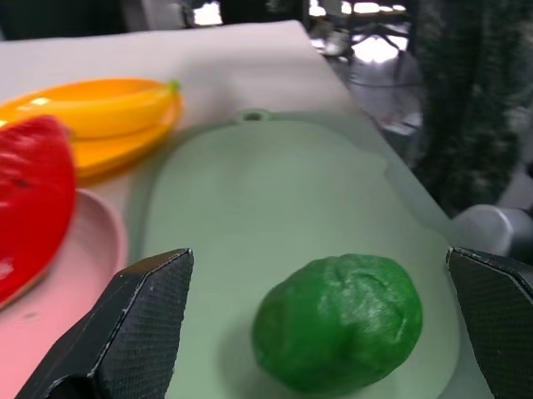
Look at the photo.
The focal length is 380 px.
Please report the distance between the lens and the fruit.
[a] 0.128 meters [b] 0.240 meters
a
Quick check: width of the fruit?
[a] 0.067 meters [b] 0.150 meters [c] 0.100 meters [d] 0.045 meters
a
